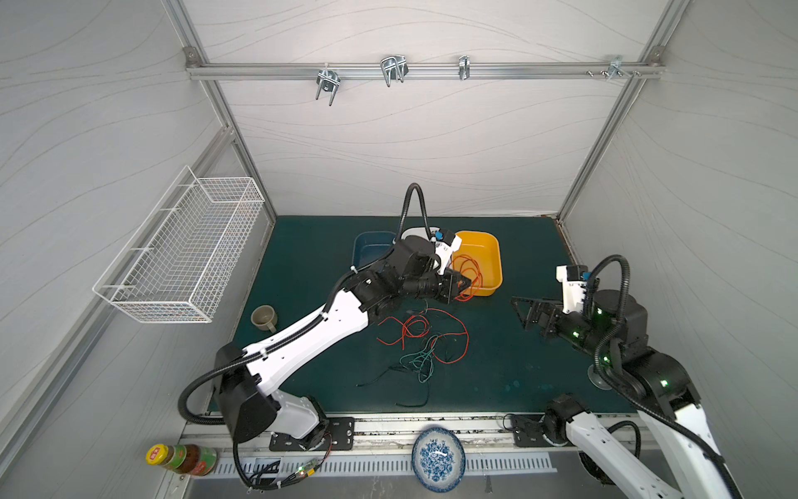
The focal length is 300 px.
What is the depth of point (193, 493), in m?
0.688
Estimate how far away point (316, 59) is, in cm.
81.0
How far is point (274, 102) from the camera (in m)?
0.910
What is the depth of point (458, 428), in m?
0.770
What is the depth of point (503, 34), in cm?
77.8
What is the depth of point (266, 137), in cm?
99.0
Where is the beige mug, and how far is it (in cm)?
(263, 317), 93.0 cm
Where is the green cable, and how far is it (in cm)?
(422, 361), 83.5 cm
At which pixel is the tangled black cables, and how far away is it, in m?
(400, 365), 0.855 m
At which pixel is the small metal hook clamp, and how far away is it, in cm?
(464, 70), 79.5 cm
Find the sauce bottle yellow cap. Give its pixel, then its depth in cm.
(188, 458), 61.9 cm
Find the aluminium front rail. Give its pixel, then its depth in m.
(370, 432), 0.761 m
